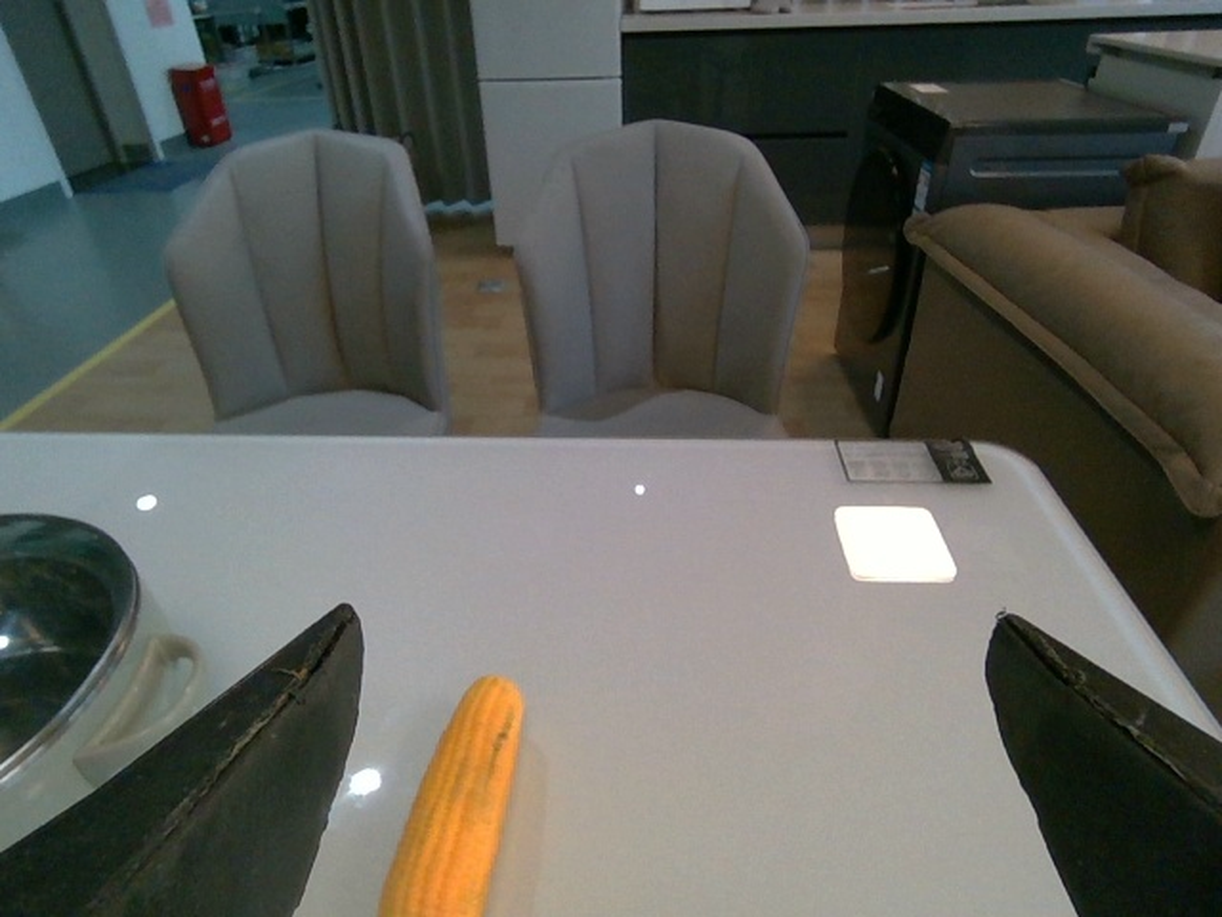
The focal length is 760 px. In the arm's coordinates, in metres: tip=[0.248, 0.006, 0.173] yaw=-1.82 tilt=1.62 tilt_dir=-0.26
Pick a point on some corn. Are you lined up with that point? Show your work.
Corn: pixel (461, 805)
Spot straight below the gripper: below the picture
Gap right in the picture ≈ -0.092 m
Gap up in the picture ≈ 0.182 m
Picture right, in the arm's axes = (cos(yaw), sin(yaw)) = (cos(-1.82), sin(-1.82)) = (-0.247, -0.969)
Picture up, in the arm's axes = (-sin(yaw), cos(yaw)) = (0.969, -0.247)
Move = gap right × picture right + gap up × picture up = -0.092 × (-0.247, -0.969) + 0.182 × (0.969, -0.247) = (0.199, 0.044) m
Target = tip + move = (0.248, 0.006) + (0.199, 0.044) = (0.447, 0.050) m
Length of the move = √(0.199² + 0.044²) = 0.204 m
Lined up (within 0.02 m)? 0.204 ≥ 0.02, so no
